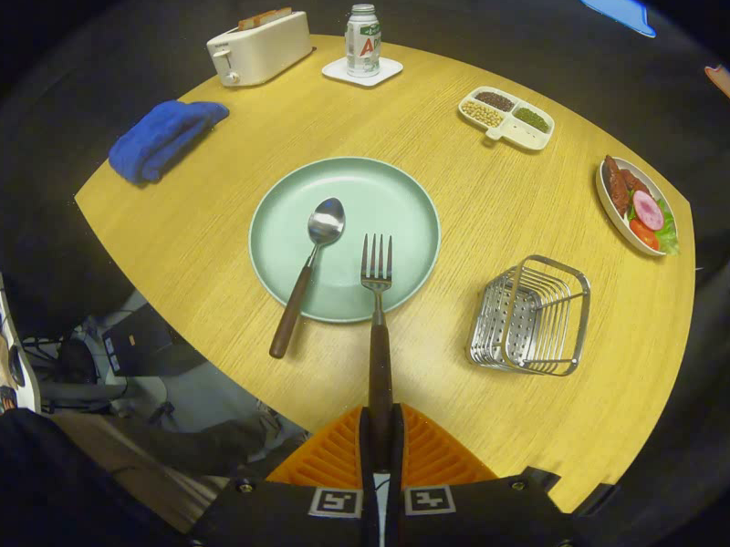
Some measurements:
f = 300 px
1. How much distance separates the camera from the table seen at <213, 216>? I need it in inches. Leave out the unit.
14.0
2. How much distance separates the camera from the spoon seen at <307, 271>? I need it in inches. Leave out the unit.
11.3
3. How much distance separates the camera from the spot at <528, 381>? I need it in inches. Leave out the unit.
10.7
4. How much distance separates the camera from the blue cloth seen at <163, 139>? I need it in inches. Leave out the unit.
13.3
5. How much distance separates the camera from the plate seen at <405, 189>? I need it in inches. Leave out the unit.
13.4
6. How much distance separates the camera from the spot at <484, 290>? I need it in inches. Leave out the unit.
11.5
